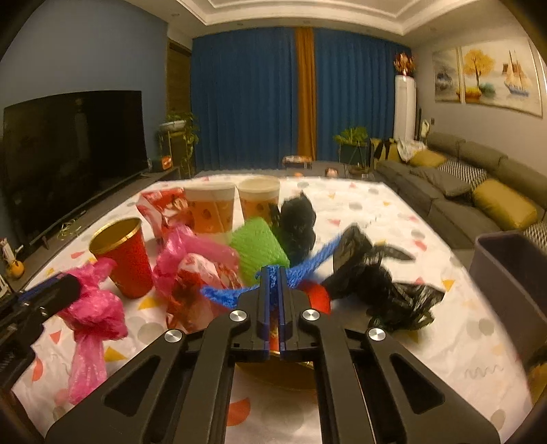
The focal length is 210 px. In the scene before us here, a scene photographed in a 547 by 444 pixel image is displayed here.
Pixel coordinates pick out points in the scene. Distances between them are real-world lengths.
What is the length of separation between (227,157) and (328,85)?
77.87 inches

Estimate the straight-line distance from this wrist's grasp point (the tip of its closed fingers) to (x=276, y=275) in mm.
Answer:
18

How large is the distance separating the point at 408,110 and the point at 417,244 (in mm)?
3197

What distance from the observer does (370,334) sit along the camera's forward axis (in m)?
0.06

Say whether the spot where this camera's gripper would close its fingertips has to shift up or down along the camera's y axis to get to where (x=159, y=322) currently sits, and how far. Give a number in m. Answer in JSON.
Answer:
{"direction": "down", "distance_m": 0.072}

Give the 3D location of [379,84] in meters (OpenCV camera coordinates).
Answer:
(1.705, -2.205, 2.494)

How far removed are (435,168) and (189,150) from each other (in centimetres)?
267.0

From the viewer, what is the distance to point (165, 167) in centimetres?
190.3

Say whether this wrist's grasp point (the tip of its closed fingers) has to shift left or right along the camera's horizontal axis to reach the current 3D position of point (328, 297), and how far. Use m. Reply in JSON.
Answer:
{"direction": "right", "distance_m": 0.047}

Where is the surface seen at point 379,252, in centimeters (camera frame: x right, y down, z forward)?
(9.2, 2.5, 16.3)

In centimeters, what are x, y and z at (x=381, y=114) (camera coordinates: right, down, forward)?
(174.4, -173.4, 272.6)

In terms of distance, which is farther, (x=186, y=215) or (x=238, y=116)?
(x=238, y=116)

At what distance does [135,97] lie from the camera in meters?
1.39

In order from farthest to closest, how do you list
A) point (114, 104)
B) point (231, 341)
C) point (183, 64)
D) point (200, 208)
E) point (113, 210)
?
point (183, 64), point (114, 104), point (113, 210), point (200, 208), point (231, 341)

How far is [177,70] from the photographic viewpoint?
2.27m

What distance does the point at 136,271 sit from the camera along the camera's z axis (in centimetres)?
20.0

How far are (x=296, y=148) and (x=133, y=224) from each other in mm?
3173

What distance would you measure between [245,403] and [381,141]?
2.91m

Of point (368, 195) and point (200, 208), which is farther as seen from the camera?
point (368, 195)

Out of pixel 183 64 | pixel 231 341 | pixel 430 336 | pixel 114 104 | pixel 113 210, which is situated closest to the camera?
pixel 231 341

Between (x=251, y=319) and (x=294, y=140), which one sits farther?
(x=294, y=140)

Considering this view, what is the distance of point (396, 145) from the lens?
227.7 cm

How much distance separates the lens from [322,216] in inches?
15.95

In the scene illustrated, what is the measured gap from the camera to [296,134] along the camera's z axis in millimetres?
3029

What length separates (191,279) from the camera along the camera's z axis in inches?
5.96

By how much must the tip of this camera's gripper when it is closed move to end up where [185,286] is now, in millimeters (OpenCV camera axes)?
(-70, 14, 24)

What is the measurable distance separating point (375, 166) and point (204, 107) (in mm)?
2707
